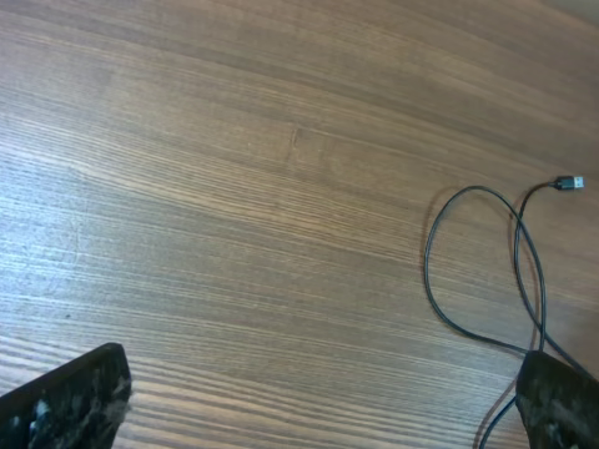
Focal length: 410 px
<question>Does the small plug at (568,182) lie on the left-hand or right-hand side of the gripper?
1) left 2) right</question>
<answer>2</answer>
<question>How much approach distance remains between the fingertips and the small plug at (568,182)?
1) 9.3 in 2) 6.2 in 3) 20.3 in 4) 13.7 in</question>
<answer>4</answer>
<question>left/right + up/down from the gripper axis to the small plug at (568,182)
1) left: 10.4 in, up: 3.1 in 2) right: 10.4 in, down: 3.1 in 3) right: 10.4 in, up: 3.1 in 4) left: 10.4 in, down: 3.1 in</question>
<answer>2</answer>
